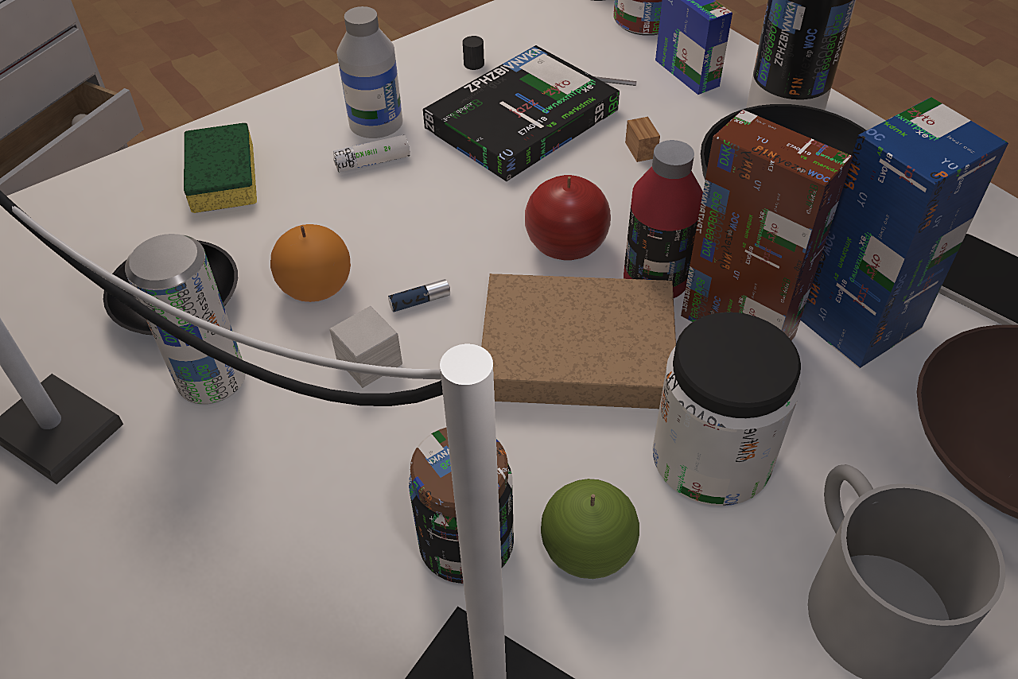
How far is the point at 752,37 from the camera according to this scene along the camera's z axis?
7.695 feet

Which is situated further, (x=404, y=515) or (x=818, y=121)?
(x=818, y=121)

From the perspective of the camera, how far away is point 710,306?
29.66 inches

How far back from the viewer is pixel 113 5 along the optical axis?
248.6cm

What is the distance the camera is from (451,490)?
56.4cm

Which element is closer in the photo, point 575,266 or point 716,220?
point 716,220

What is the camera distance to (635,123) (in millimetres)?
912

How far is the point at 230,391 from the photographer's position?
2.391 ft

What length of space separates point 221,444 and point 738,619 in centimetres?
38.5

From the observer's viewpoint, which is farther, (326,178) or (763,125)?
(326,178)

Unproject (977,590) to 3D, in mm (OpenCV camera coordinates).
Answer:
(277, 149, 568)

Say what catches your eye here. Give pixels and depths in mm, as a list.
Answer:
- bottle [369, 75]: 892 mm

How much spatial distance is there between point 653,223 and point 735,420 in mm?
202

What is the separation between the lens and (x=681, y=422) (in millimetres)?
617

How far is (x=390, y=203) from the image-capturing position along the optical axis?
88.1 cm

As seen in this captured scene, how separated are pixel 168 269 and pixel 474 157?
0.362 metres

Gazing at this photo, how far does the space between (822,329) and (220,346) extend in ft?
1.519

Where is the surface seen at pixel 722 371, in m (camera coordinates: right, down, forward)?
(0.133, 0.020, 0.597)
